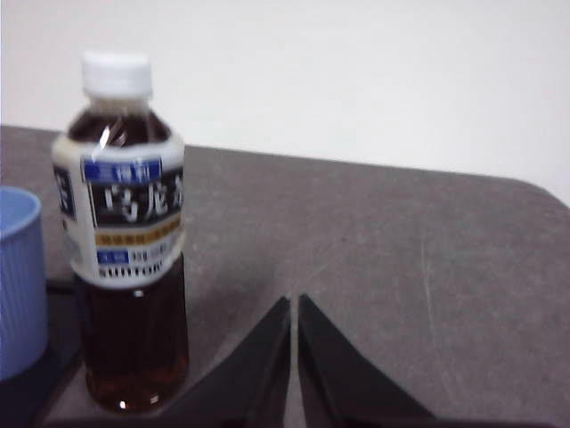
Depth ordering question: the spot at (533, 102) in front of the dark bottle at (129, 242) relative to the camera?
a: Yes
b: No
b
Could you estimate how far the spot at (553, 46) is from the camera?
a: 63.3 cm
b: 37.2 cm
a
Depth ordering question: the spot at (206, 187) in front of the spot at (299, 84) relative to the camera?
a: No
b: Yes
b
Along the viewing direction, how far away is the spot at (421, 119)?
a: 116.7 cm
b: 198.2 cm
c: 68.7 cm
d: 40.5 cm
c
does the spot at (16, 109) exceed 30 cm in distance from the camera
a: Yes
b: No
a
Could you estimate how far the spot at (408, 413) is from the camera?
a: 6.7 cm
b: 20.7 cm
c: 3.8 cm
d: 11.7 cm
a
